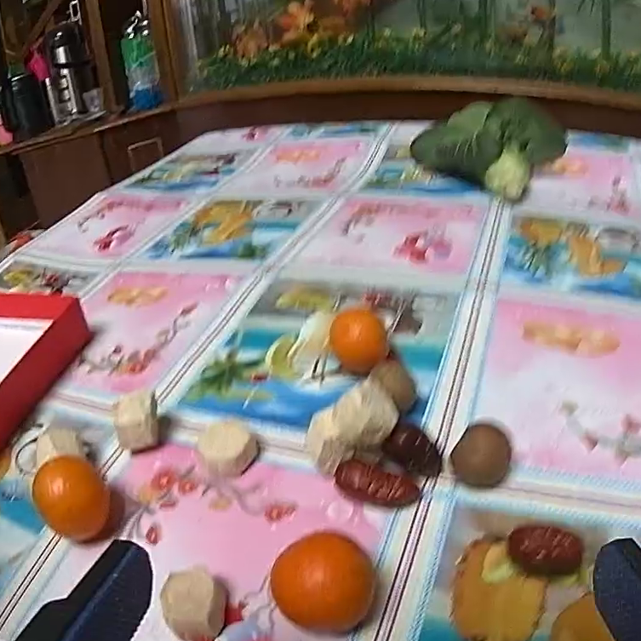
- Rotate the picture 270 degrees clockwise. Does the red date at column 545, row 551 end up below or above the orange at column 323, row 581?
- Above
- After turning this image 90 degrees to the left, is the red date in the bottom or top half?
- Top
